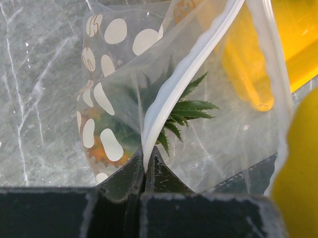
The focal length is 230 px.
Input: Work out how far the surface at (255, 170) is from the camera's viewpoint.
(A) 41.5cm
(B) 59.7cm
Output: A
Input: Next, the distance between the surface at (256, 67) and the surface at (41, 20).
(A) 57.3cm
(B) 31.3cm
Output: B
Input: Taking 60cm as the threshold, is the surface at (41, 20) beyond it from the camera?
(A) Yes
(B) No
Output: B
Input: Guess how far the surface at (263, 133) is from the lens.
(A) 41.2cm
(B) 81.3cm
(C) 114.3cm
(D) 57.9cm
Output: A
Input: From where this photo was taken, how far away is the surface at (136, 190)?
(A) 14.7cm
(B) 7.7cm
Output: B
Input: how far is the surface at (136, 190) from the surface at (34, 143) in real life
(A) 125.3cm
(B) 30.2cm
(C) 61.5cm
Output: B
